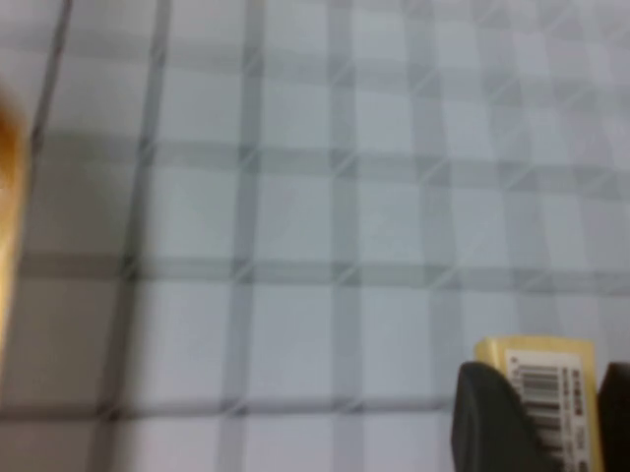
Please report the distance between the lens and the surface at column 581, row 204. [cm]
approximately 31.3 cm
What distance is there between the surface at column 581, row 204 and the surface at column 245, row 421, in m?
approximately 0.209 m
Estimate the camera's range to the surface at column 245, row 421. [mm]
approximately 223 mm
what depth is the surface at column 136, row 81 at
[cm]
approximately 27.1 cm
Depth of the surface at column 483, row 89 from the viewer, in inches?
approximately 13.0 in
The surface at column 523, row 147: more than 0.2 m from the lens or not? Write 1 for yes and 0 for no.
1
